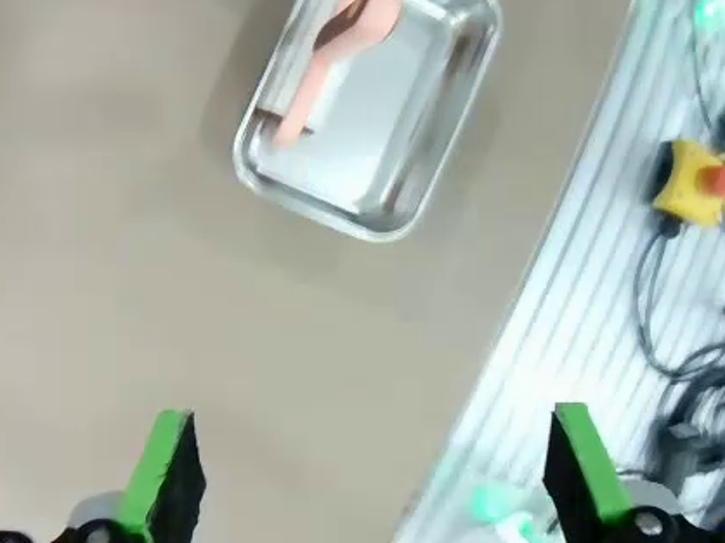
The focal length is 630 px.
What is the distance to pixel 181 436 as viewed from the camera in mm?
128

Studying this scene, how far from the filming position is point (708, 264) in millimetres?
708

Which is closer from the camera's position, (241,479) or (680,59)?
(241,479)

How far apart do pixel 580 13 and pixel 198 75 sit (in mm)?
303

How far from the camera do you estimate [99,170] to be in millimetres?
403

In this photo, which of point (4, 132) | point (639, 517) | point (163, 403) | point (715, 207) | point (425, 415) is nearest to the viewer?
point (639, 517)

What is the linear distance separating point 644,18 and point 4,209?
0.675 meters

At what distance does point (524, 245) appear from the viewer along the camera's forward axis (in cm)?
48.5

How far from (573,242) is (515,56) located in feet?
0.891

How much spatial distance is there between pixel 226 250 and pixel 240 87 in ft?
0.373

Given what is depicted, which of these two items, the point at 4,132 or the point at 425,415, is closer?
the point at 4,132

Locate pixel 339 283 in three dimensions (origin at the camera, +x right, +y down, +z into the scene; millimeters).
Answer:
(-17, 9, 457)

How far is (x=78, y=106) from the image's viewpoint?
15.42 inches

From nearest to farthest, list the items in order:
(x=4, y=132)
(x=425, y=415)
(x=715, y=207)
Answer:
(x=4, y=132) → (x=425, y=415) → (x=715, y=207)

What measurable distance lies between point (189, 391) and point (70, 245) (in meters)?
0.136

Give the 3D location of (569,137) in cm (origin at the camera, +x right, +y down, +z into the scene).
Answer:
(16.6, -10.6, 47.8)

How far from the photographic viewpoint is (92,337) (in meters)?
0.422

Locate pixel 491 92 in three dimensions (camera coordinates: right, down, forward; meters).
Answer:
(0.098, -0.134, 0.456)

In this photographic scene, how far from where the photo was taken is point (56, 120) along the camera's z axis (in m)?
0.389

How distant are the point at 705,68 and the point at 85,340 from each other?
0.721 m

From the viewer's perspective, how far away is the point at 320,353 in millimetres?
463

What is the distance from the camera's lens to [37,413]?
42.1cm
